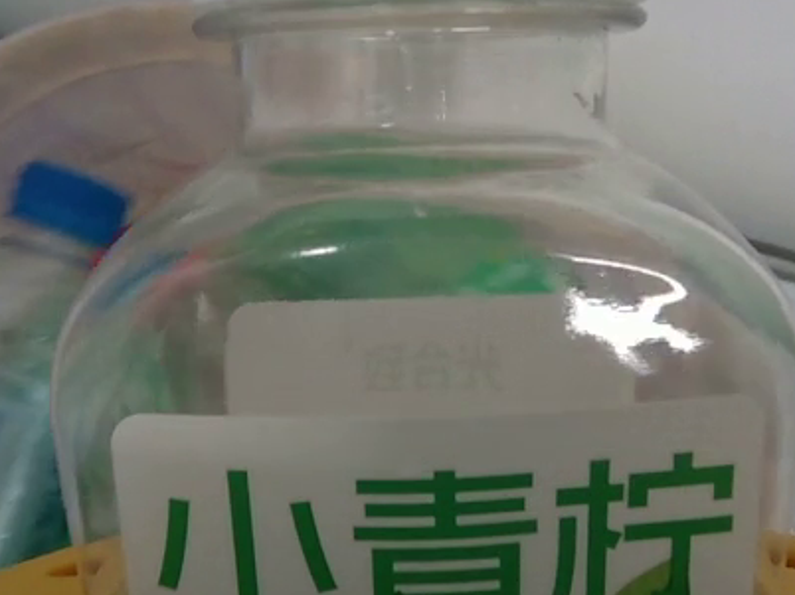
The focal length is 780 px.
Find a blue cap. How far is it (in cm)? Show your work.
Pixel: (62, 200)
Edge pixels: (60, 232), (80, 174)
Size in the image = √((80 − 60)² + (232 − 174)²) = 61 px
Actual size ≈ 1.9 cm
Depth = focal length × actual size / size in the image = 780 × 1.9 / 61 = 24.3 cm
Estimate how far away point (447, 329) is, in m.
0.057
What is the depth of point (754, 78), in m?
0.511
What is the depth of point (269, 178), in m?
0.068
